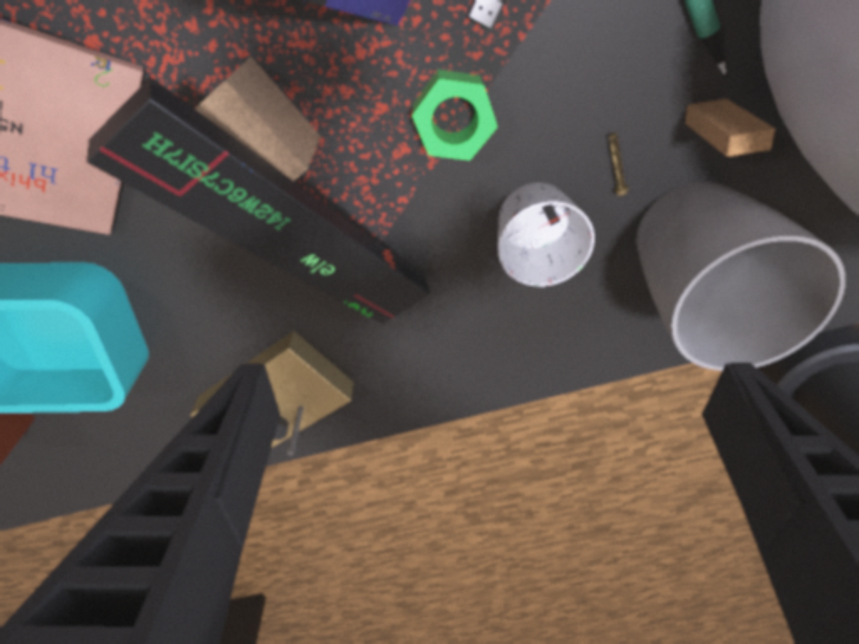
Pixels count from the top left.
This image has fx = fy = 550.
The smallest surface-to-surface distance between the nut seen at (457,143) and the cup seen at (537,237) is 4 centimeters.
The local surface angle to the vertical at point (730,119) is 0 deg.
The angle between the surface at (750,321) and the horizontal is 85 deg.
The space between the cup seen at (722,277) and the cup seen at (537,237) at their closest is 3 centimeters.
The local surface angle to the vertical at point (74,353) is 90 deg.
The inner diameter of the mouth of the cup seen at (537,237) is 5 centimeters.
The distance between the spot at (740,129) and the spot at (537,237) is 12 centimeters.
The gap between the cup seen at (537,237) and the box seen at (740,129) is 7 centimeters.
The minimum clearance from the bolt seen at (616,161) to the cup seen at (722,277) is 2 centimeters.
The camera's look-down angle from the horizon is 53 deg.
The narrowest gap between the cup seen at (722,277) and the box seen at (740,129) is 3 centimeters.
